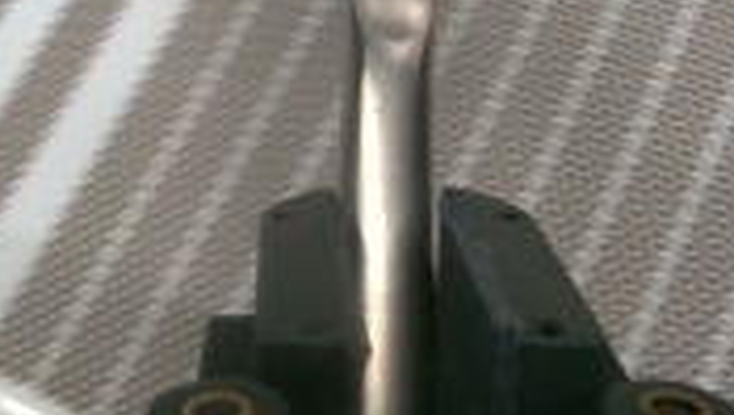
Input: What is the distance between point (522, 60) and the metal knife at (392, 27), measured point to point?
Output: 5.9 centimeters
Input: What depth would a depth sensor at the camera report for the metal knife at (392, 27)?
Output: 11.9 centimeters
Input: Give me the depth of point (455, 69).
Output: 17.1 centimeters
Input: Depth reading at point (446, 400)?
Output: 9.1 centimeters
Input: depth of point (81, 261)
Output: 16.2 centimeters
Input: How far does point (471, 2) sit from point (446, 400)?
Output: 10.3 centimeters
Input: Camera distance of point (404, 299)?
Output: 10.1 centimeters
